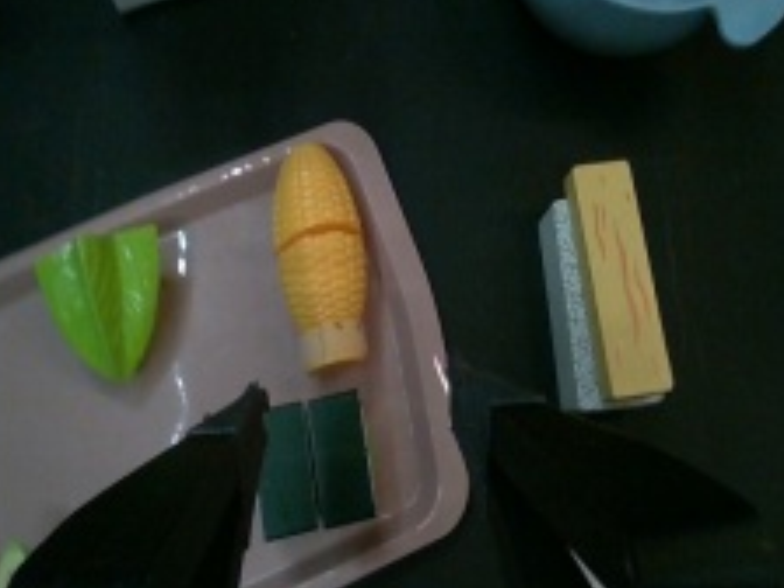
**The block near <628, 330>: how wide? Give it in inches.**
1.1 inches.

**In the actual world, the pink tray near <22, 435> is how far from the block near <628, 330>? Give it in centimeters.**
26.7 centimeters.

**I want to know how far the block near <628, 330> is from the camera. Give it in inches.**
9.0 inches.

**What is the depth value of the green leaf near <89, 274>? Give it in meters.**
0.228 meters.

